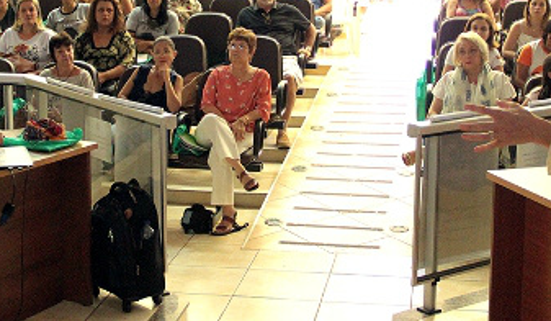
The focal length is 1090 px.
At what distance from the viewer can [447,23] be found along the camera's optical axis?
26.7 ft

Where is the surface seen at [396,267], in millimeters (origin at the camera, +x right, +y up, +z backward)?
(649, -574, -5842)

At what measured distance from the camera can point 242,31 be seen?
22.4 ft

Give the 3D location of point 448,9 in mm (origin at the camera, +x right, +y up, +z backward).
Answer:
(1473, 1285, -9184)

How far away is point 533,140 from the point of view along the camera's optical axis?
2.14 m

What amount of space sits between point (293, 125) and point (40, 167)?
166 inches

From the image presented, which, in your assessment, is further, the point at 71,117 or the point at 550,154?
the point at 71,117

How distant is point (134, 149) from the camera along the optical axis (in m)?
4.84

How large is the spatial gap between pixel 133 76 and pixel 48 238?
2.21 meters

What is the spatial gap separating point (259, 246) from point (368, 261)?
0.66 m

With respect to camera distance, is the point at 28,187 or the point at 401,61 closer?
the point at 28,187

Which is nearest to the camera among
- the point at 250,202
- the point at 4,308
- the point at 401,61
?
the point at 4,308

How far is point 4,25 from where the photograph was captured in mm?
8948

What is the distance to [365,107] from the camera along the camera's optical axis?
9.38 meters

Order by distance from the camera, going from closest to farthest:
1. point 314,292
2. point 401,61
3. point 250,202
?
point 314,292 → point 250,202 → point 401,61

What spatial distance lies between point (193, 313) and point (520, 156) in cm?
170

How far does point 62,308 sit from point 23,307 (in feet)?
0.68

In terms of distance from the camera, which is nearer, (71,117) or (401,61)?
(71,117)

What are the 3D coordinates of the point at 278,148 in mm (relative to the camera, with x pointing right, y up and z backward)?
(24, 89, -7869)

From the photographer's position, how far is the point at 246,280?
18.6 feet

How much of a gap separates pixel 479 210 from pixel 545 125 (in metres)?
2.62

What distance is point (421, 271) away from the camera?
4.58 m

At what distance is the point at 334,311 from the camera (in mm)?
5207
